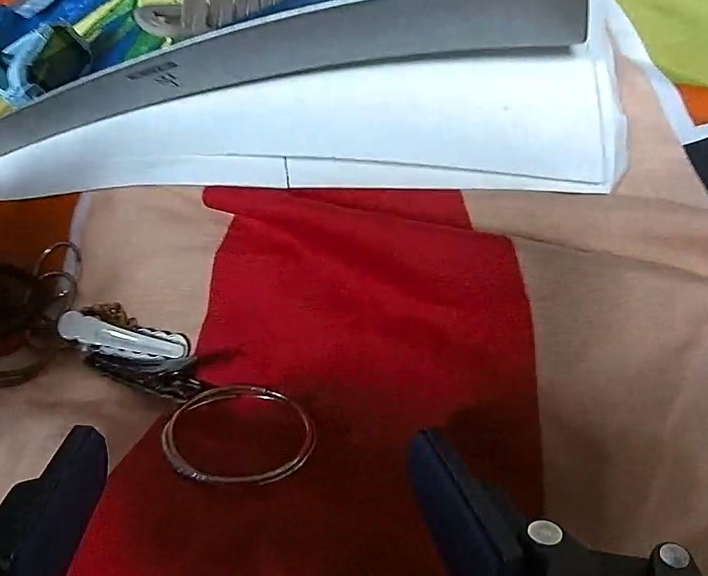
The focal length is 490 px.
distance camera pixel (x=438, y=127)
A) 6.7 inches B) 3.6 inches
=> A)
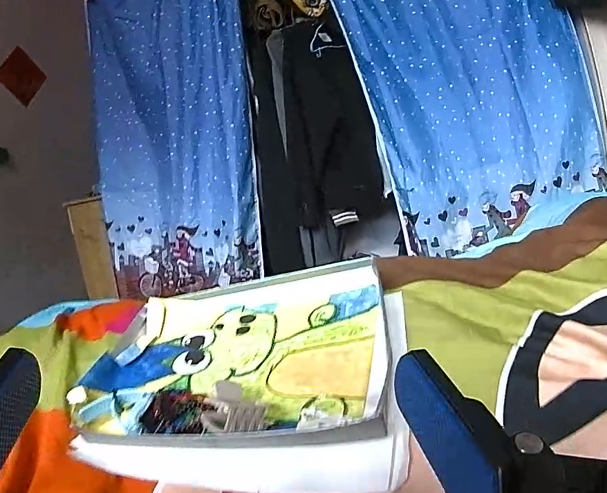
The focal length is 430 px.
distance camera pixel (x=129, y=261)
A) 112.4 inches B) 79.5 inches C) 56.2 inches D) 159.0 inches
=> C)
